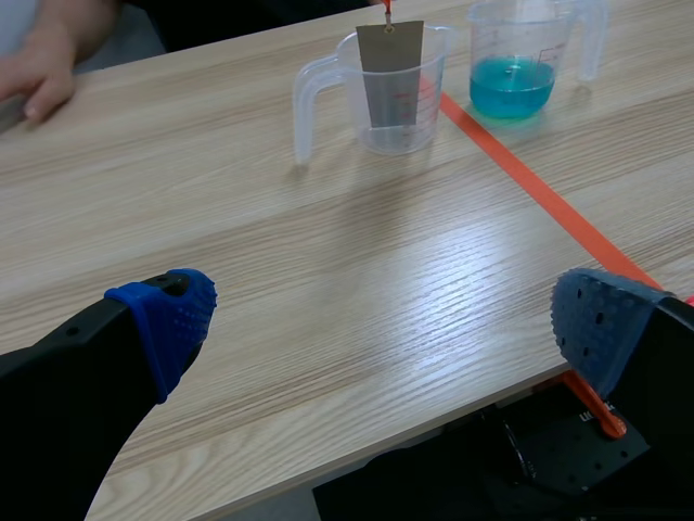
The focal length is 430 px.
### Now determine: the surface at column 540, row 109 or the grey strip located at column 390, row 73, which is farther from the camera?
The surface at column 540, row 109

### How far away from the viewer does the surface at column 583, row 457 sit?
421 millimetres

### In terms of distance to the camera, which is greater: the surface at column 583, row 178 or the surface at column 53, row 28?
The surface at column 53, row 28

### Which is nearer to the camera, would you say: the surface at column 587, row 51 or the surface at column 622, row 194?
The surface at column 622, row 194

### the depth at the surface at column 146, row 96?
515 millimetres

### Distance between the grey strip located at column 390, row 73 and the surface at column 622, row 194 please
206 millimetres

